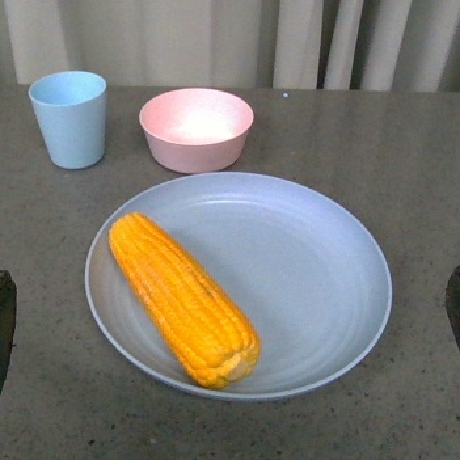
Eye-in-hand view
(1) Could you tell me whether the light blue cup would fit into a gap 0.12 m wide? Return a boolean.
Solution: True
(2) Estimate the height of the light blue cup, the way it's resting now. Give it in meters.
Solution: 0.082 m.
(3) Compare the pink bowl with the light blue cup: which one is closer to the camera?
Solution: The light blue cup.
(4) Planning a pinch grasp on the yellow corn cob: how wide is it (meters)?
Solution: 0.048 m.
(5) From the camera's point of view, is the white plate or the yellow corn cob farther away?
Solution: The white plate.
